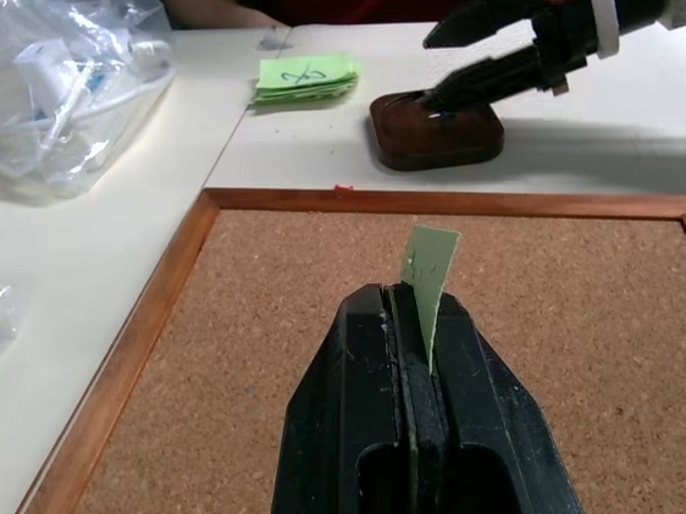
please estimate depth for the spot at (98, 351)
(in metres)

Close to 0.238m.

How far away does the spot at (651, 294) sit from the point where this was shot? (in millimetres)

Depth: 224mm.

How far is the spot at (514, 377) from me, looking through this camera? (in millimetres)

Roughly 69mm.

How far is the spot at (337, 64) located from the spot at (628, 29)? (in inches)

Straight line: 9.5in.

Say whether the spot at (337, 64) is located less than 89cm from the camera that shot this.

yep

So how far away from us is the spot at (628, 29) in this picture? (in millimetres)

Roughly 261mm from the viewpoint.

